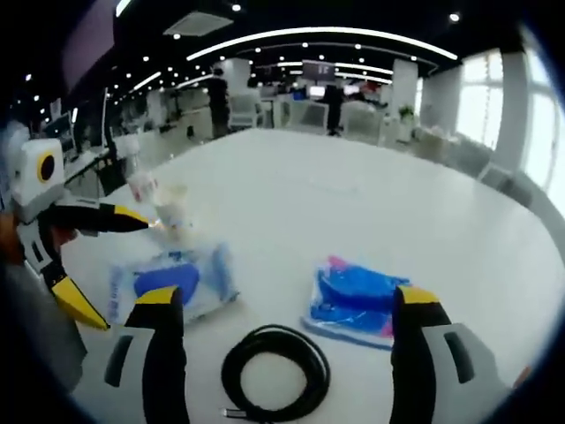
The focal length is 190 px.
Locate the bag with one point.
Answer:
(171, 283)

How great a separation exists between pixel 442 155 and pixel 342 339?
3.05m

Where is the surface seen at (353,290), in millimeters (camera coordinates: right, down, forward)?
(80, 96, 198)

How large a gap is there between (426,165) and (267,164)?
73.7 cm

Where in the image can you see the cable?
[275,372]

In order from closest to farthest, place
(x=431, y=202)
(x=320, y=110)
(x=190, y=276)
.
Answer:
(x=190, y=276)
(x=431, y=202)
(x=320, y=110)

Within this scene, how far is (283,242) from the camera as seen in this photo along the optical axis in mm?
300

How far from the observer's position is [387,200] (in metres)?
0.41

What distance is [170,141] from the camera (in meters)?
4.16

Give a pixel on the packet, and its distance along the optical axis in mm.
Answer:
(357, 296), 190 mm

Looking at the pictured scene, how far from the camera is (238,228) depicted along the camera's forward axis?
0.33m

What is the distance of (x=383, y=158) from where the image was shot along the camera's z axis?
2.257ft

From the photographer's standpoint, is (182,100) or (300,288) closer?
(300,288)

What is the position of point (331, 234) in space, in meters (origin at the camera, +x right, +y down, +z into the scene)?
(0.078, 0.044, 0.315)

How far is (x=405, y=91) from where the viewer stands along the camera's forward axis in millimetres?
3666

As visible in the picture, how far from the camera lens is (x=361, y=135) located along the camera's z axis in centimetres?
189.1

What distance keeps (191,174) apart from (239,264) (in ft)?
1.32

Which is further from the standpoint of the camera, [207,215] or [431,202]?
[431,202]

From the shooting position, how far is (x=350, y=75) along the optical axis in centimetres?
447.0

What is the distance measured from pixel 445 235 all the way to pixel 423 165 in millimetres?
541
